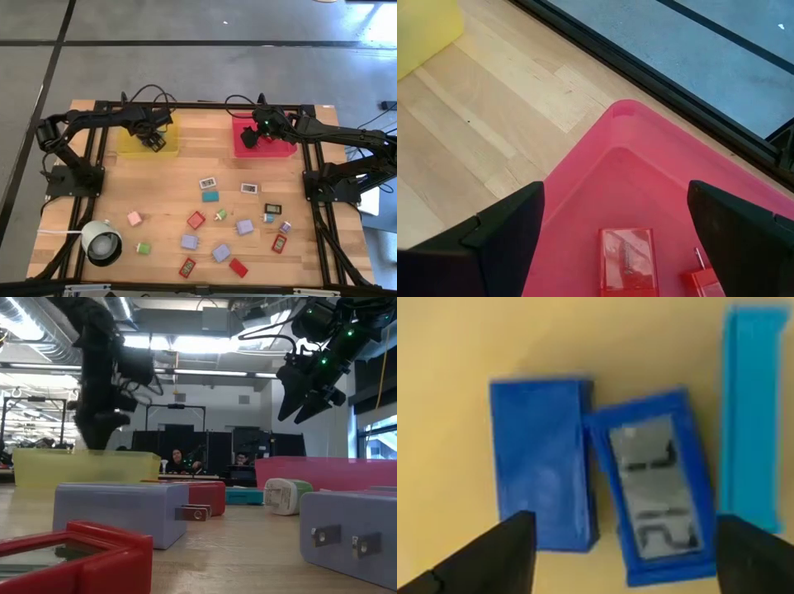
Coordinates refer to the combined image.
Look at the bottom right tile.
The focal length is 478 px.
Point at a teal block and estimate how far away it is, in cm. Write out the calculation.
Location: (753, 416)
Edge pixels: (720, 416), (778, 418)
Size in the image = √((778 - 720)² + (418 - 416)²) = 58 px
Physical size ≈ 1.5 cm
Distance = focal length · physical size / size in the image = 478 · 1.5 / 58 = 12.4 cm
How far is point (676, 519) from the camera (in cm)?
15.5
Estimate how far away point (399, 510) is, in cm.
21.1
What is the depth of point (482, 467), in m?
0.194
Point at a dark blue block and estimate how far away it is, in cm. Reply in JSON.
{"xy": [541, 462], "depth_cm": 16.5}
